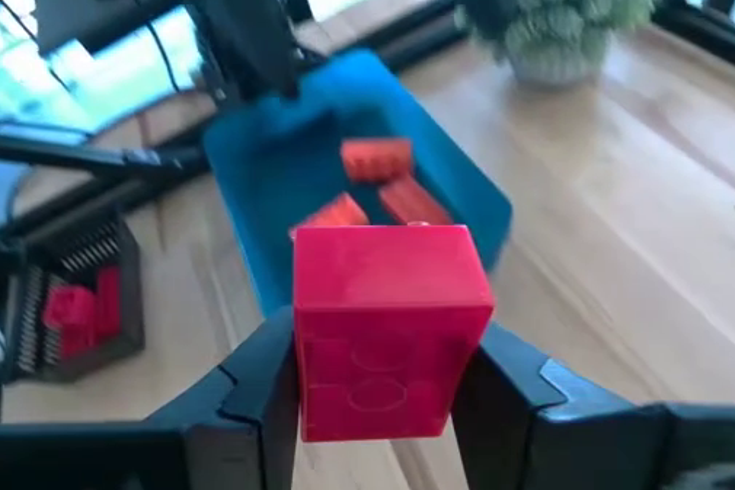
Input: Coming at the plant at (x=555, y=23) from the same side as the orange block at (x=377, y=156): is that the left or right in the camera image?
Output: Left
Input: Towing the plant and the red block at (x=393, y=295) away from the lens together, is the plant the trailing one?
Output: No
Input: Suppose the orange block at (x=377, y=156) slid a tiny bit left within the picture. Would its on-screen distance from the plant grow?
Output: Yes
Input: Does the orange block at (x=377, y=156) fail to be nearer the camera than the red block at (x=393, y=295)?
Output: Yes
